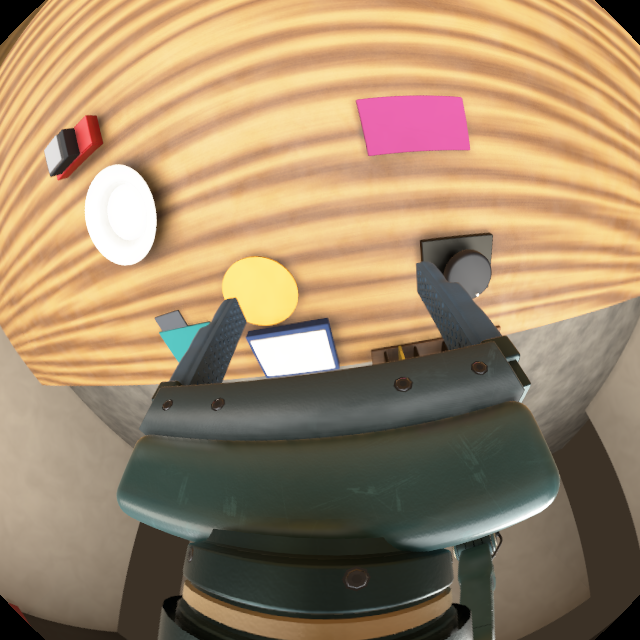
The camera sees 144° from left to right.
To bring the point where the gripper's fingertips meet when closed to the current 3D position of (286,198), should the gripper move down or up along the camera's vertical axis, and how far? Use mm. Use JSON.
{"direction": "up", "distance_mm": 128}

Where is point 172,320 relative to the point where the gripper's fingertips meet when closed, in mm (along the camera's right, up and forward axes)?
(-253, -17, 228)

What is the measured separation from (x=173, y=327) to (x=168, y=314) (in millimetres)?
27

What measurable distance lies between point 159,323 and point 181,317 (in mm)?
55

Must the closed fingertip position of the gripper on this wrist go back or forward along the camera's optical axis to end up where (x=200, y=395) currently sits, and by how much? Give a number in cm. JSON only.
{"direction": "back", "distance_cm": 8.2}

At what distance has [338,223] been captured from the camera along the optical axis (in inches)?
11.53

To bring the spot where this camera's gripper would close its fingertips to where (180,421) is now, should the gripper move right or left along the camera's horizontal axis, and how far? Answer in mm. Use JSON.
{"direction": "left", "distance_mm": 44}

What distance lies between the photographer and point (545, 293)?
32.9 centimetres

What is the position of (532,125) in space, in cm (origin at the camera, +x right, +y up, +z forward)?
(28.6, 26.2, 18.1)

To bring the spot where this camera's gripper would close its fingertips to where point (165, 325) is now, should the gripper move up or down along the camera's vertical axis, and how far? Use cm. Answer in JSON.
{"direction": "down", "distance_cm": 2.6}

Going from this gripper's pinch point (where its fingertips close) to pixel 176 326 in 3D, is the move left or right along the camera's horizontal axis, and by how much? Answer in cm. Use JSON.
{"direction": "left", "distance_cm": 24.9}

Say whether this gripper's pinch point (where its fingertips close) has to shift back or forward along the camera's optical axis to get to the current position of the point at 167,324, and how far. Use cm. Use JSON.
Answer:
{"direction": "forward", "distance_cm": 23.4}

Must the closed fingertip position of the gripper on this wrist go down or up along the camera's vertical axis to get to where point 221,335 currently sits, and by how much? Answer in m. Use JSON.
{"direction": "down", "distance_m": 0.024}

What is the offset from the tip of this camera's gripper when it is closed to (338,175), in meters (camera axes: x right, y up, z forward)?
(0.018, 0.149, 0.107)

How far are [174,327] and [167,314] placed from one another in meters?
0.03

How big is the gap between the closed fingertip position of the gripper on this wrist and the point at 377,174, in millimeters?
194

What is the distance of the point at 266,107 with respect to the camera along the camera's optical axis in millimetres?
210

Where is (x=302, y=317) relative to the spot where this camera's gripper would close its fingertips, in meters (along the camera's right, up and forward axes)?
(-0.029, -0.012, 0.223)

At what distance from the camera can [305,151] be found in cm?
24.3

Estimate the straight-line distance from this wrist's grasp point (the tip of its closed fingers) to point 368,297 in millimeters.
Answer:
211
